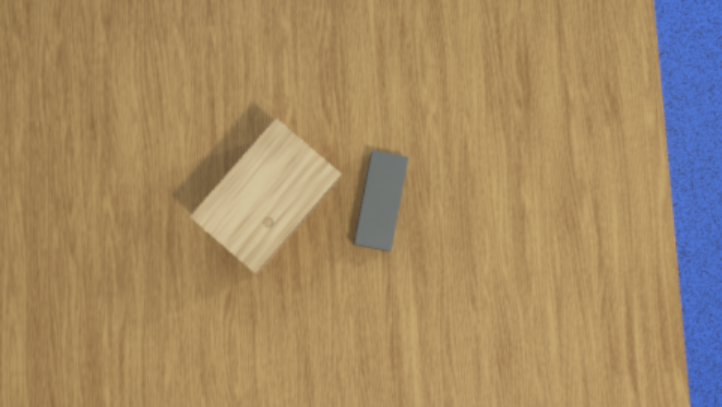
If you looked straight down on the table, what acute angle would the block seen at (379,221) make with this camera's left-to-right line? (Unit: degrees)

79°.

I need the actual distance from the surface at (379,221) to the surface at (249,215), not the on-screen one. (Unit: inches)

6 inches.

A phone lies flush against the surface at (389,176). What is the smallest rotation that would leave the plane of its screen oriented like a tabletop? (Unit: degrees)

0°.

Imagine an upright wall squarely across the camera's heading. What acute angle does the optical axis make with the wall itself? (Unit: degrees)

8°.

